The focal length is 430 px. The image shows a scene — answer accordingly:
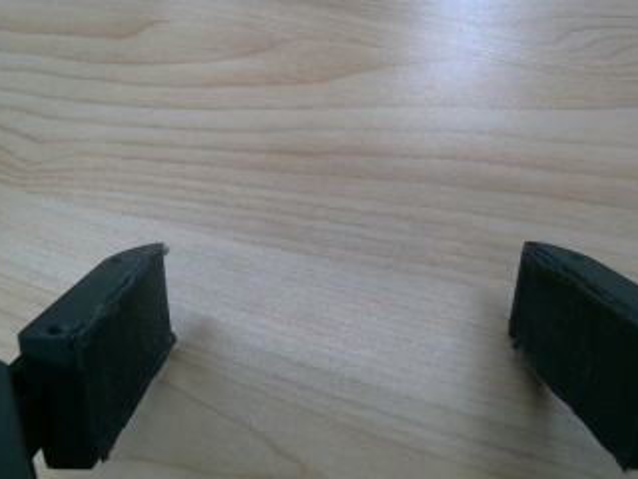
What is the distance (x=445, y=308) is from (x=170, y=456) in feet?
0.280

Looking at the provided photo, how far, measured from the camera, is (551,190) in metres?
0.144

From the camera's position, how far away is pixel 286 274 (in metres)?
0.135

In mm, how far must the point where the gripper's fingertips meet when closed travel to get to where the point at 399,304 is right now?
27

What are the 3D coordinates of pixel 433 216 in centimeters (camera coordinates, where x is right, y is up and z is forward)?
(3.7, 0.7, 14.2)

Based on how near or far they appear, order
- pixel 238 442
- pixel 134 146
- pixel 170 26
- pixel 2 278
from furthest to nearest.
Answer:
pixel 170 26, pixel 134 146, pixel 2 278, pixel 238 442

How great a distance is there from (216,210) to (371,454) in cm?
8.9

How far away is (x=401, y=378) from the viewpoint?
11.8 cm

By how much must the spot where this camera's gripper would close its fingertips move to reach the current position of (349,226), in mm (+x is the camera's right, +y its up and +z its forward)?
(5, 11, 29)

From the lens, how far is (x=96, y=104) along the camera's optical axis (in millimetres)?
177

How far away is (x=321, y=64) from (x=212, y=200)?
0.076m

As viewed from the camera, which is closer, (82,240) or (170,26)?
(82,240)

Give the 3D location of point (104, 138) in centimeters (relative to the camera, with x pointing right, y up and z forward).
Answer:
(-8.5, 4.0, 16.8)

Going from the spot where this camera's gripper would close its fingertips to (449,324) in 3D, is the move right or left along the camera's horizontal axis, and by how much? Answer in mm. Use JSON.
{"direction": "right", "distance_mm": 32}

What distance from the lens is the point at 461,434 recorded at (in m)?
0.111

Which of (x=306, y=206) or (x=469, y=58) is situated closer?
(x=306, y=206)

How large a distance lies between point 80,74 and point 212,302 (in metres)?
0.130

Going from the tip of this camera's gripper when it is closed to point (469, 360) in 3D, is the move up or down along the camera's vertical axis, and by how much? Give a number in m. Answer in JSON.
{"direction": "down", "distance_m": 0.026}

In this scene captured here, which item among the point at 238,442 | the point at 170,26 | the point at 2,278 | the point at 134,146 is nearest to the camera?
the point at 238,442

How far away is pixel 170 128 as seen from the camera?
168mm

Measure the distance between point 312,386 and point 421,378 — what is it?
1.17 inches

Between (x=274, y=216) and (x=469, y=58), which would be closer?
(x=274, y=216)

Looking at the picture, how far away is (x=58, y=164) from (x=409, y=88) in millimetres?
139

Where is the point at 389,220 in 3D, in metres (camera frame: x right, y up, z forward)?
(0.023, 0.006, 0.142)

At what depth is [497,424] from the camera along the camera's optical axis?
11.1 centimetres

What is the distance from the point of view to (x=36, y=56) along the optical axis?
0.642 feet

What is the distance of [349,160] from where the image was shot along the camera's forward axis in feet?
0.508
